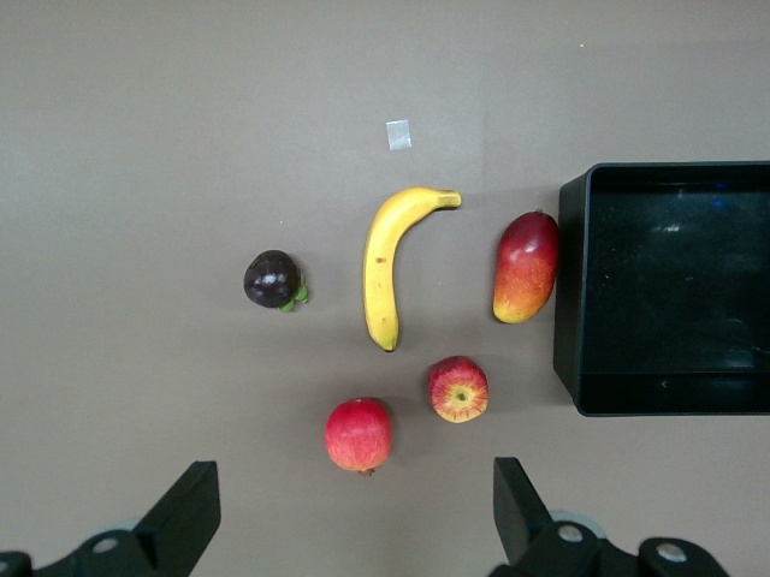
Query: Suppose the apple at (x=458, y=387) were carried across to the other side of the gripper. Would the gripper then be to the right of it, as the camera sees it?
Result: yes
Query: If objects in the photo were listed from top to bottom, which of the banana or the apple would come earlier?
Result: the banana
Query: If the gripper slid straight sideways into the apple, which side of the apple, as the camera sees it, would not take the hit, right or left?
Result: right
Query: If a gradient fades the image to black at its top edge, which of the banana or the apple would be dimmed more?
Result: the banana
